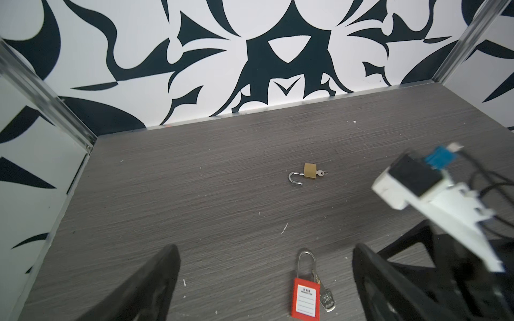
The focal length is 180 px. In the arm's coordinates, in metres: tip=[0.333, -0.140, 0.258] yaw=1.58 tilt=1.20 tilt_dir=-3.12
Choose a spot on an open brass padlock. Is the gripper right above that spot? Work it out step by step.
Open brass padlock: at (309, 171)
Spot straight below the gripper: (265, 303)
Error right in the image ≈ 0.106 m
Error up in the image ≈ 0.222 m
Image right, in the arm's axes = (cos(yaw), sin(yaw)) = (cos(1.58), sin(1.58)) = (-0.009, 1.000)
Image up, in the arm's axes = (-sin(yaw), cos(yaw)) = (-1.000, -0.009)
Move = error right × image right + error up × image up = 0.106 × (-0.009, 1.000) + 0.222 × (-1.000, -0.009) = (-0.223, 0.104) m
Target = tip + move = (0.333, -0.140) + (-0.223, 0.104) = (0.110, -0.036) m
Distance to move = √((-0.223)² + 0.104²) = 0.246 m
Lined up (within 0.02 m)? 0.246 ≥ 0.02, so no
